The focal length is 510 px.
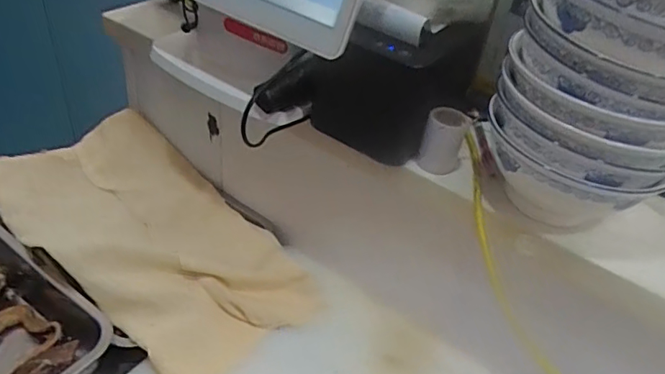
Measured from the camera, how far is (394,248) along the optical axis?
0.673m

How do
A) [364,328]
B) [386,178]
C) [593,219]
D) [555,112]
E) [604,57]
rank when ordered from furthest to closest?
[364,328], [386,178], [593,219], [555,112], [604,57]

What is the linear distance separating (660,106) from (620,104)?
0.091 ft

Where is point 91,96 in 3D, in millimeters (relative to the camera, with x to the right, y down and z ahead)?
(-519, -196, 1091)

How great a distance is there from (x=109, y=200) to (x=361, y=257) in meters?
0.404

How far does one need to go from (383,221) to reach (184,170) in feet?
1.252

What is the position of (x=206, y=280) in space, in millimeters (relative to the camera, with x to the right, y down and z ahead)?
(-167, 124, 669)

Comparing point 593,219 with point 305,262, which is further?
point 305,262

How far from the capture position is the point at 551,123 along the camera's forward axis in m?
0.433

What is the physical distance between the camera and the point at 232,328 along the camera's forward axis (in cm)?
65.3

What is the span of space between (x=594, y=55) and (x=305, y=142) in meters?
0.355

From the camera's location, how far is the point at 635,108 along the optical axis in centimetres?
38.7

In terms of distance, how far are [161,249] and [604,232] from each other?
535mm

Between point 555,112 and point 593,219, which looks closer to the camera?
point 555,112

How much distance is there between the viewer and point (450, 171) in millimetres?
577

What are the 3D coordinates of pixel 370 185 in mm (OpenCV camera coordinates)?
(47, -1, 630)

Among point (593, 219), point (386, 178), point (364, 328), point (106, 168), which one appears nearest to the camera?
point (593, 219)

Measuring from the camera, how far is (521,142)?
46.7 cm

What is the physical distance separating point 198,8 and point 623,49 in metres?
0.545

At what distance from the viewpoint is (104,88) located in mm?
1012

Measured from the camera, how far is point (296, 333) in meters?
0.664

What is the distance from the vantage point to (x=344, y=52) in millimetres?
501

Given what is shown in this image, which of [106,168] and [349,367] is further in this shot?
[106,168]
